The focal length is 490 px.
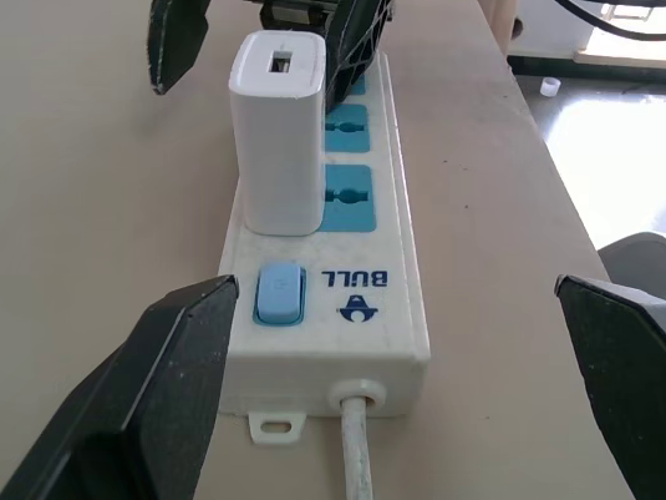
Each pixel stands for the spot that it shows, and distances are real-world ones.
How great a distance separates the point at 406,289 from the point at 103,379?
8.7cm

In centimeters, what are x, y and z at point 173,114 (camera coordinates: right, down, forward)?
(-7.9, -6.7, 24.7)

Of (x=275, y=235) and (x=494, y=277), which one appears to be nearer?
(x=275, y=235)

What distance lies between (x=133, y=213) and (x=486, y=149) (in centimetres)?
16.1

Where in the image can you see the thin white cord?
[357, 480]

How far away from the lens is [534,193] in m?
0.214

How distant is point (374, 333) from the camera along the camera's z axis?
125 millimetres

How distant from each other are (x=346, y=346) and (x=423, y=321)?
0.074 feet

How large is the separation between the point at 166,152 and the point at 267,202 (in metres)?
0.109

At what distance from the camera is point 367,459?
0.414 ft

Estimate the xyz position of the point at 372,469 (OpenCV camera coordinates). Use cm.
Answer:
(1.1, 6.1, 13.5)

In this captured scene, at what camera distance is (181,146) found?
0.229m

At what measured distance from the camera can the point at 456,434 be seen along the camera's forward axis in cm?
14.2

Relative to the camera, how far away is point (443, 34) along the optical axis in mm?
321

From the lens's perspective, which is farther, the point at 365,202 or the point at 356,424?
the point at 365,202

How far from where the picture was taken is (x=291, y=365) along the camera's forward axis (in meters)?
0.124

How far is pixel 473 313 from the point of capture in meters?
0.170

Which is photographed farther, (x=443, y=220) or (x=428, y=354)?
(x=443, y=220)
